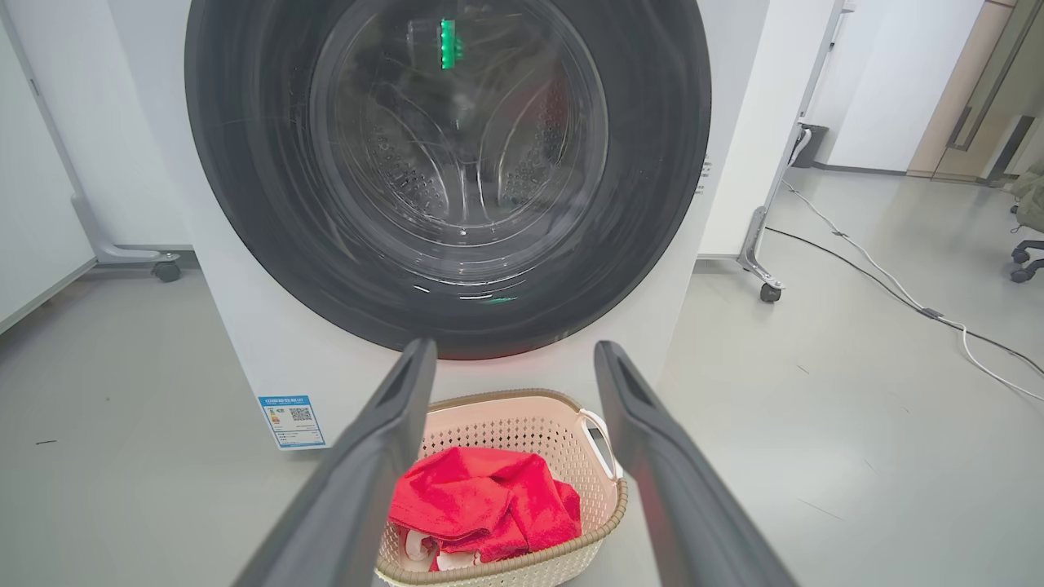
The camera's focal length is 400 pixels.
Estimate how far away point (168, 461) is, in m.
0.584
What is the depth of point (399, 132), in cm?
43.6
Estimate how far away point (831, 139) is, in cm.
301.4
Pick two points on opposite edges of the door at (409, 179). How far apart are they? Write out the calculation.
Actual span ≈ 46.9 cm
Edges: (208, 179), (696, 179)
Span in pixels = 696 − 208 = 488 px
